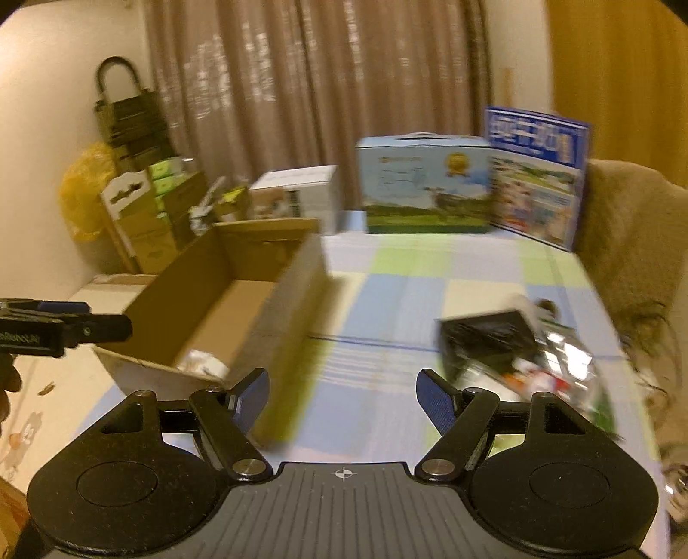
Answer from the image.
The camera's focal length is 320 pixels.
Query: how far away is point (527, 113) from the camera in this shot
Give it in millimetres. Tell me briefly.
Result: Depth: 487 millimeters.
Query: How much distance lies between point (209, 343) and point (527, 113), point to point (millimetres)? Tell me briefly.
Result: Approximately 736 millimeters.
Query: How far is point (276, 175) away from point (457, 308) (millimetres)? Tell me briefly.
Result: approx 541 millimeters
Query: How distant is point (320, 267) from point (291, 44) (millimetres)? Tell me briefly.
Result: Around 1376 millimeters.
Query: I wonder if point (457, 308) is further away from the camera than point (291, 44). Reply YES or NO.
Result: NO.
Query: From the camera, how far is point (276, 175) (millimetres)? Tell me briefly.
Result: Point (276, 175) sits about 748 millimeters away.
